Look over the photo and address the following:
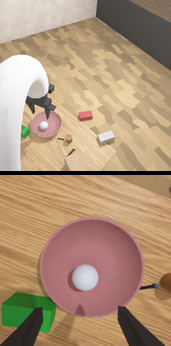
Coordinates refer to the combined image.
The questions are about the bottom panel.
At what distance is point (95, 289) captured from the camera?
208mm

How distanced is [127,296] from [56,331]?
5.40 inches

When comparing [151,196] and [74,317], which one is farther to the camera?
[74,317]

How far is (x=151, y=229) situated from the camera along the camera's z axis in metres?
0.19

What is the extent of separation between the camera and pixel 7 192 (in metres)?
0.18

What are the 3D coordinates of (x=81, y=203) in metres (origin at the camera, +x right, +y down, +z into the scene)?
(-0.006, -0.080, 0.187)

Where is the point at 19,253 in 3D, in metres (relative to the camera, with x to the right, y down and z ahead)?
(-0.102, -0.011, 0.202)

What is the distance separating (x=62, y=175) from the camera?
0.18 m

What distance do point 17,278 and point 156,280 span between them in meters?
0.22

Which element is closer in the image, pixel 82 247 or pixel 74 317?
pixel 82 247

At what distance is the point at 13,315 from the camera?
18.1 cm

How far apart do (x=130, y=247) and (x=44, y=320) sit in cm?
15.3

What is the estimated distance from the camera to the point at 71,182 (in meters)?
0.18

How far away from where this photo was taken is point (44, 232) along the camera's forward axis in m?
0.20

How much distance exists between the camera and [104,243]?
0.632ft

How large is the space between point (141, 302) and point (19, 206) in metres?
0.24

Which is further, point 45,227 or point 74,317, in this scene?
point 74,317
